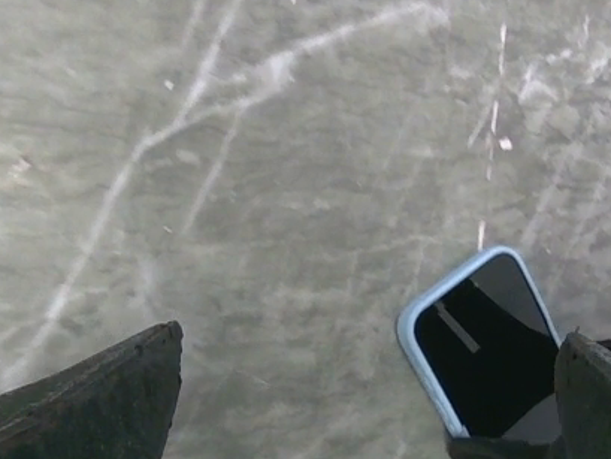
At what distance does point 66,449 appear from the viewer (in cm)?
10.1

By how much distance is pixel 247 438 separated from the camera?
0.274m

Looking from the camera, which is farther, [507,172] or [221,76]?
[507,172]

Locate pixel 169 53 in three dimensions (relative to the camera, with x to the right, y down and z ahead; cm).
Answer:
(-5.3, -7.0, 27.2)

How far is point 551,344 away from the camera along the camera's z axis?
31.6cm

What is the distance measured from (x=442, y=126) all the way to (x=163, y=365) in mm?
210

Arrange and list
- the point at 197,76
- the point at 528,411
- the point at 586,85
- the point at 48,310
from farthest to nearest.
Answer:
the point at 586,85 > the point at 528,411 > the point at 197,76 > the point at 48,310

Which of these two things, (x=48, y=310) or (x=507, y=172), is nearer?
(x=48, y=310)

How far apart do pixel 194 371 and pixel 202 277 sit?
0.038 m

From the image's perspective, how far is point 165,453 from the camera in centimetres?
26.3

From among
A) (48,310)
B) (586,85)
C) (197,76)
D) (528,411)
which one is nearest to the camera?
(48,310)

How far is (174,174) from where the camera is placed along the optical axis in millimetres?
270

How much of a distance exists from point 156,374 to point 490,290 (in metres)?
0.209

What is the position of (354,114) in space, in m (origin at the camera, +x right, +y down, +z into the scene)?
(0.023, -0.052, 0.296)

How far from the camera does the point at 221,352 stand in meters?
0.272

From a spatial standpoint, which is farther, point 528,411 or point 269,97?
point 528,411

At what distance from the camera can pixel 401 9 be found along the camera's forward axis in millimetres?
306

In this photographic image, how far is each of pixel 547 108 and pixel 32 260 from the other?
0.253 metres

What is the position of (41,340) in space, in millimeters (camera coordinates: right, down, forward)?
(-97, 41, 252)

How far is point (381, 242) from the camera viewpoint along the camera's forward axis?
29.8 cm

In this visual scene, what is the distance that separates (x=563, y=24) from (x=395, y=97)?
114 mm

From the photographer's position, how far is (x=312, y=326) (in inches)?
11.23

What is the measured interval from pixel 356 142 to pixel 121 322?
0.126m
